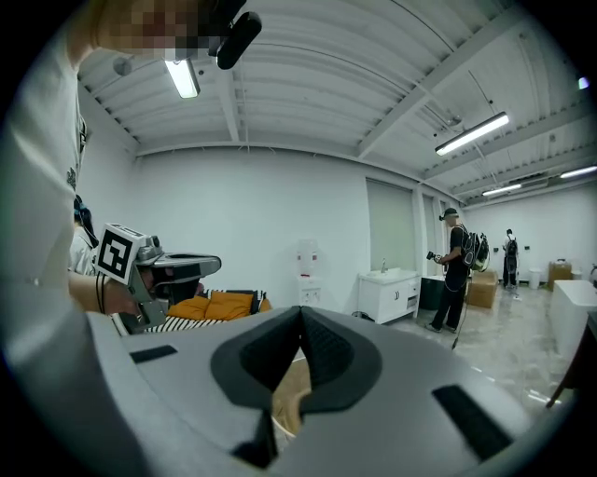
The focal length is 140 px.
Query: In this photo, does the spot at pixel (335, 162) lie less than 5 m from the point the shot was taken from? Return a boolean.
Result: true
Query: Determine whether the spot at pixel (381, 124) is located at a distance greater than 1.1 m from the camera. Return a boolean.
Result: true
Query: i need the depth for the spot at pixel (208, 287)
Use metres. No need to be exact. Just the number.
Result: 1.7
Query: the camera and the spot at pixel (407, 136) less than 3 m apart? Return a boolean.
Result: true
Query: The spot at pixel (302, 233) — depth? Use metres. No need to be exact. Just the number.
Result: 2.1
